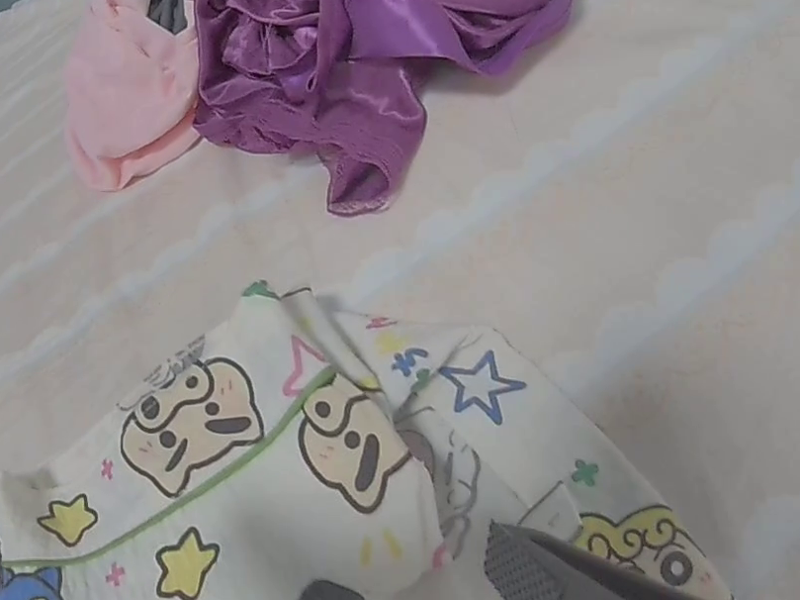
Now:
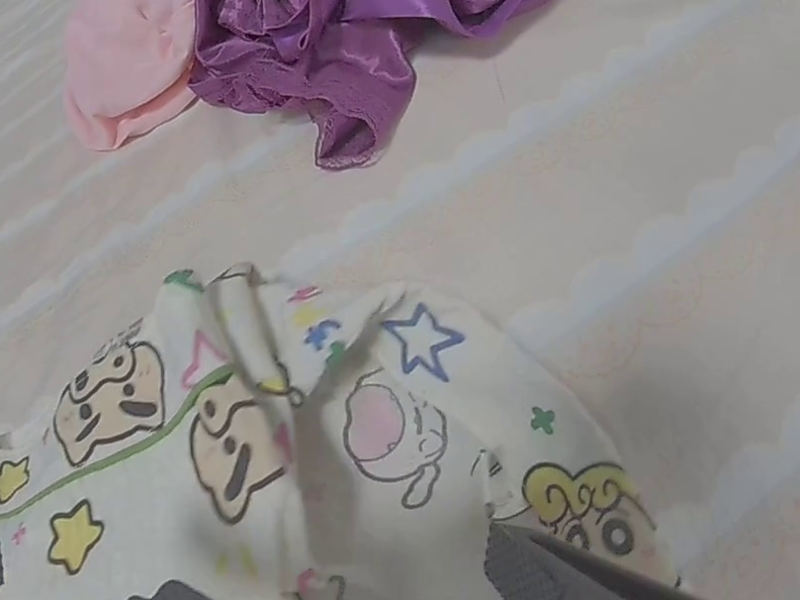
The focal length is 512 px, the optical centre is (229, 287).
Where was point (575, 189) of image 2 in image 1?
[593, 235]
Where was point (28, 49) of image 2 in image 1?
[28, 81]
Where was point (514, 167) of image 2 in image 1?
[531, 212]
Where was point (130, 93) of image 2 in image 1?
[133, 133]
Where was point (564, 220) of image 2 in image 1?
[583, 268]
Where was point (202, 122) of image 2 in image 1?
[208, 162]
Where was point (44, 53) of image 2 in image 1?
[44, 86]
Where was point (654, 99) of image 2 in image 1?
[669, 136]
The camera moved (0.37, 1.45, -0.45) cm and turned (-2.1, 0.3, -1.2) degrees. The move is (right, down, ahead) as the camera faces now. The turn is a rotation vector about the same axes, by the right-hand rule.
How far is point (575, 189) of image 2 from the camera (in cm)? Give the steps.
Match in image 1: (593, 235)
Lens distortion: too large to triangulate
Depth ≈ 17.0 cm
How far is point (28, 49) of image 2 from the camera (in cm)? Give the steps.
Match in image 1: (28, 81)
Lens distortion: too large to triangulate
Depth ≈ 55.3 cm
